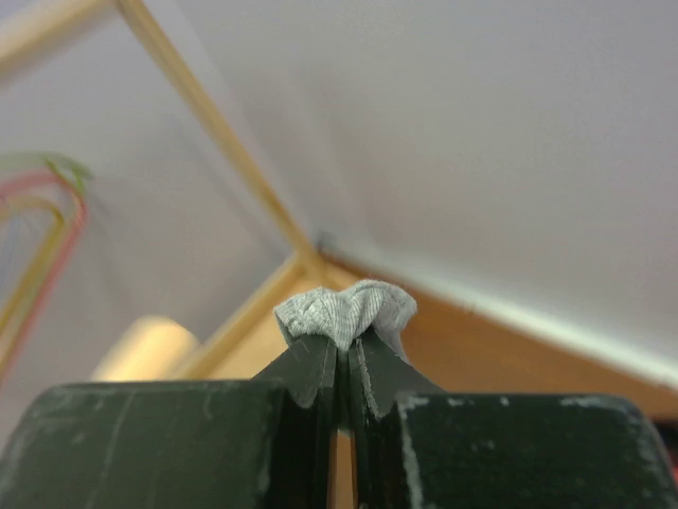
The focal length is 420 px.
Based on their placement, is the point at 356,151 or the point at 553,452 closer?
the point at 553,452

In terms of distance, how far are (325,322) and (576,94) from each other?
0.352 meters

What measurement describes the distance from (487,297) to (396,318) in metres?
0.560

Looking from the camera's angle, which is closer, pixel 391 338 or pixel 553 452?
pixel 553 452

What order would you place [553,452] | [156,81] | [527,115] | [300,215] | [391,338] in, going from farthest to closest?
[300,215] > [156,81] > [527,115] > [391,338] > [553,452]

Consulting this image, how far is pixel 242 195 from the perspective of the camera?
814mm

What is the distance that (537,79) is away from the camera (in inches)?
14.30

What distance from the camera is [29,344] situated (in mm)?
637

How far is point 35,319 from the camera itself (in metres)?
0.634

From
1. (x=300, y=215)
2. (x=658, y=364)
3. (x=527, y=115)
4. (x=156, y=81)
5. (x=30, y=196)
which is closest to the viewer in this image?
(x=527, y=115)

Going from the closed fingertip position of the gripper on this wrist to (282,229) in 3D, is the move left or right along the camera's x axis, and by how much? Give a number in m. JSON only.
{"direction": "left", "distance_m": 0.105}

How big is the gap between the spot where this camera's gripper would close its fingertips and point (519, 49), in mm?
322

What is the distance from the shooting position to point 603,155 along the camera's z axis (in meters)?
0.377

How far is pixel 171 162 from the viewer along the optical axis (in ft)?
2.318

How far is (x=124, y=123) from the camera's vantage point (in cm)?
64.2

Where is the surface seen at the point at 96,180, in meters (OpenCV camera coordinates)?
(-0.388, -0.124, 0.640)

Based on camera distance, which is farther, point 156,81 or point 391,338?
point 156,81

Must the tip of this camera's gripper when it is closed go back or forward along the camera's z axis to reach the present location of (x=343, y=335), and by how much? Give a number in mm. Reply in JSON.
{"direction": "back", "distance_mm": 45}

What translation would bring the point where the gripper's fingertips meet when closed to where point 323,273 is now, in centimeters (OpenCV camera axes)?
(-4.2, 0.4, 60.6)

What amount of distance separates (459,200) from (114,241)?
0.550 m

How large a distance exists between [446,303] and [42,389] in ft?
2.180

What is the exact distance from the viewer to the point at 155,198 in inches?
27.78

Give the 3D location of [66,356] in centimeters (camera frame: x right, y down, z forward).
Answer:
(-46.3, 15.7, 67.8)

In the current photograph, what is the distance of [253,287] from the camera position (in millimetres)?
893

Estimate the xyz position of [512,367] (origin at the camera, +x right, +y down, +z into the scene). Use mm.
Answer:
(219, 141, 552)

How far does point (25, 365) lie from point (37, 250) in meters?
0.185

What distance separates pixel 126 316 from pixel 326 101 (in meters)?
0.502
